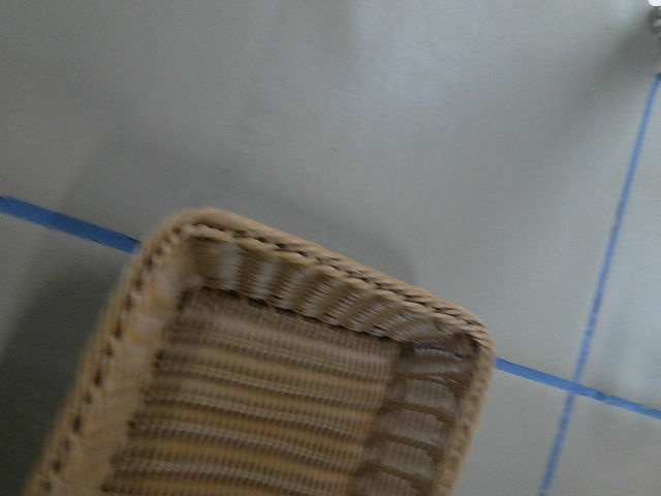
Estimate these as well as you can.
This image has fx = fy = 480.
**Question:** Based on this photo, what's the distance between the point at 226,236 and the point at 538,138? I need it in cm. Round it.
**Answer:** 32

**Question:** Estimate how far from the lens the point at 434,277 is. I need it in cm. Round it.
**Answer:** 39

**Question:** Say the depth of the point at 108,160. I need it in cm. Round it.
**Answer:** 28

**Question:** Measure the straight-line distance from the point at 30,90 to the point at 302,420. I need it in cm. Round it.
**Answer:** 26

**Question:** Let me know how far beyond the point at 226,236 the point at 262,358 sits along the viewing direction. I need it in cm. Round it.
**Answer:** 7

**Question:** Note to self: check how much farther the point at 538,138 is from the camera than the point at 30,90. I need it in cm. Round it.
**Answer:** 17

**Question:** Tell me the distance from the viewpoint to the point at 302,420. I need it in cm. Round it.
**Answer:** 33

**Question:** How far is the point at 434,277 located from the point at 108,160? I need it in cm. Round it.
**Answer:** 25

